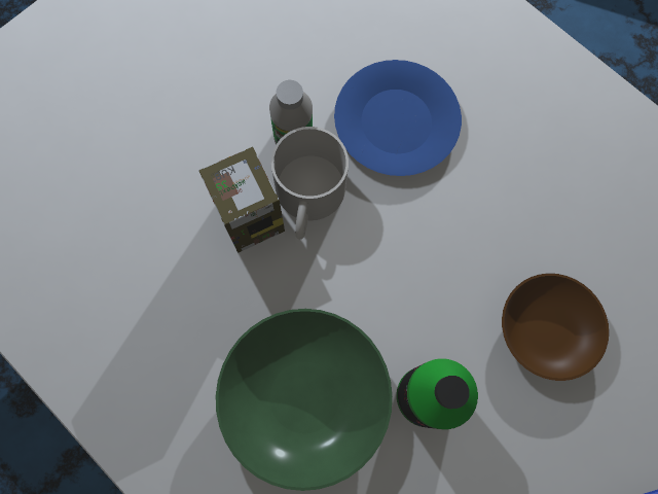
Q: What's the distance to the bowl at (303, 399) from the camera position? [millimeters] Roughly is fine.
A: 703
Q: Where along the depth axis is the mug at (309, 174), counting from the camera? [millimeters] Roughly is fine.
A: 775
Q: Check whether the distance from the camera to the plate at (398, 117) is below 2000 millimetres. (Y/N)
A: Y
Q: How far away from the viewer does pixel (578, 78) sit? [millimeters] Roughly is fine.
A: 822
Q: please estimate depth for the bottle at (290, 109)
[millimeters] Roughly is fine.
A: 691
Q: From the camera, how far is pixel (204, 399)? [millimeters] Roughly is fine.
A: 705
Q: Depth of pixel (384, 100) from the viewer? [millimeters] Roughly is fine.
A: 804
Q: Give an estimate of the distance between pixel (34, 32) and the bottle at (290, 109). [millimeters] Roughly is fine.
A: 399
